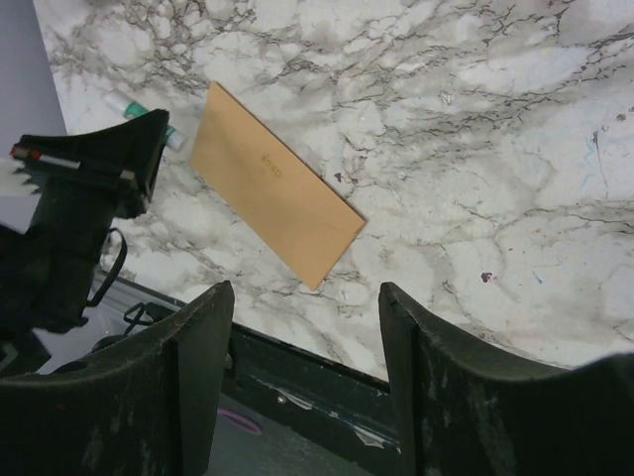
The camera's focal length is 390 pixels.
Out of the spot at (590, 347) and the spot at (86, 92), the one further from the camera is the spot at (86, 92).
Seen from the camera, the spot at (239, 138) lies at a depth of 16 inches.
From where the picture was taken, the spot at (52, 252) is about 12 inches away.
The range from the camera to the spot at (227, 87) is 16 inches.
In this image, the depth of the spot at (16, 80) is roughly 23 inches.
